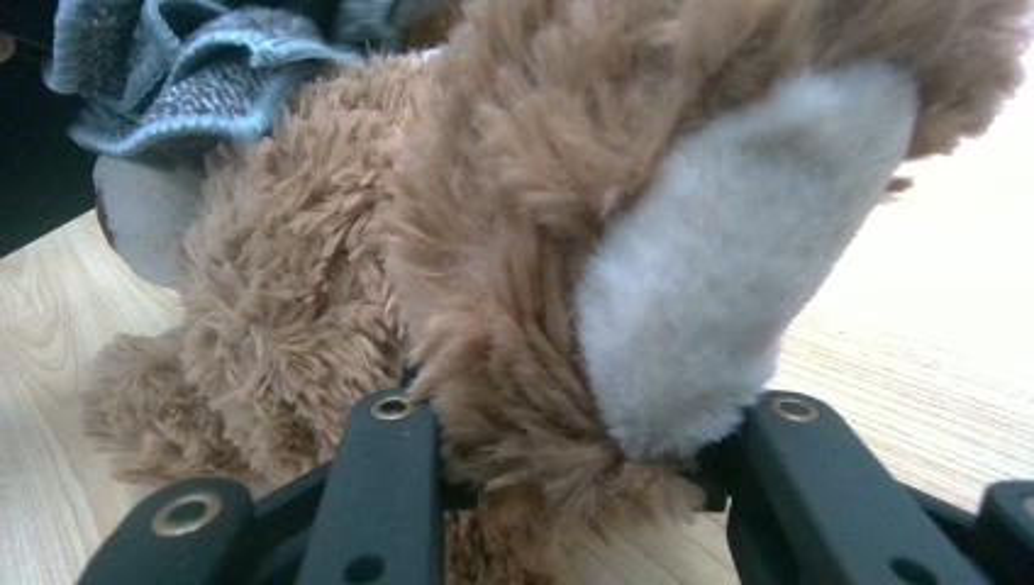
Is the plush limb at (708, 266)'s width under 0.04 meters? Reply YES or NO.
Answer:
YES
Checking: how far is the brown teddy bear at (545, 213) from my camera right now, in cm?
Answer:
6.6 centimeters
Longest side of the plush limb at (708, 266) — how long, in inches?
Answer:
1.9 inches
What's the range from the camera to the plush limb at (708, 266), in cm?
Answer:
6.0 centimeters
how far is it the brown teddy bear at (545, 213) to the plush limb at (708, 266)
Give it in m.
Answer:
0.020 meters
